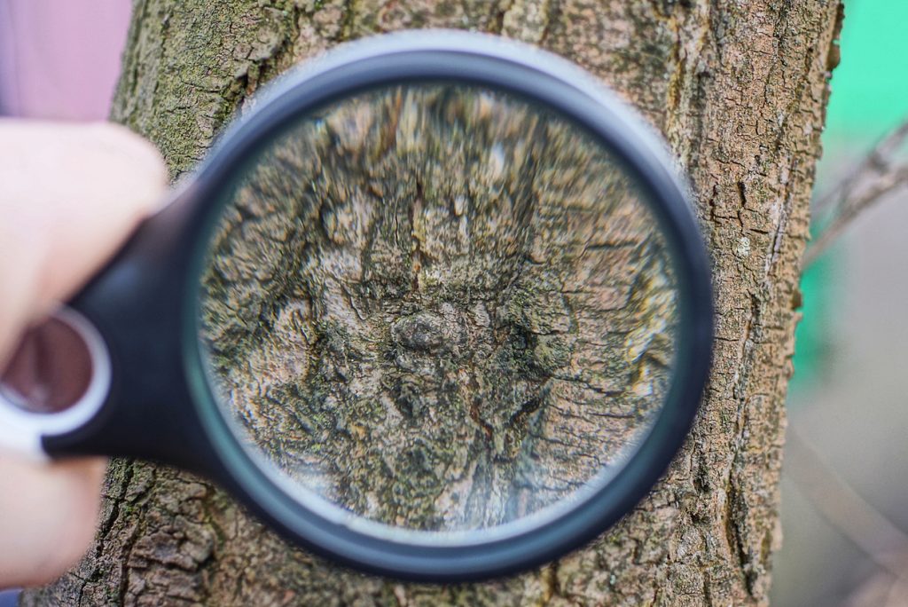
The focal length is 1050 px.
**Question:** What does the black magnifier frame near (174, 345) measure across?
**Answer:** 8.0cm

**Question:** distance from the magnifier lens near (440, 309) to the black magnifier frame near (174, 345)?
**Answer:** 4.3cm

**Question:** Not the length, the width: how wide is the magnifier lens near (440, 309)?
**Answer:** 7.6cm

